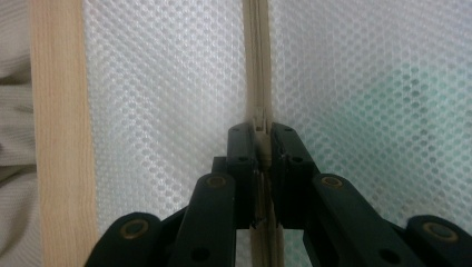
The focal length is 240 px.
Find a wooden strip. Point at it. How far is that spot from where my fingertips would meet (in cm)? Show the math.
Where the fingertips would meet: at (254, 147), depth ~ 11.2 cm
Wooden strip: at (56, 138), depth ~ 14.1 cm
Forward = object depth - fingertip depth = 14.1 - 11.2 = 2.9 cm
Right of the fingertips ~ -11.4 cm
Down from the fingertips ~ -0.3 cm
Distance = sqrt(forward**2 + right**2 + down**2) = sqrt(2.9**2 + (-11.4)**2 + (-0.3)**2) = 11.8 cm
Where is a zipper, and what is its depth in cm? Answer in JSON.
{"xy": [256, 55], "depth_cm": 10.0}
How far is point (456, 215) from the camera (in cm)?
9.4
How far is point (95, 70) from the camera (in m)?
0.130
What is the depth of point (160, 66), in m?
0.125
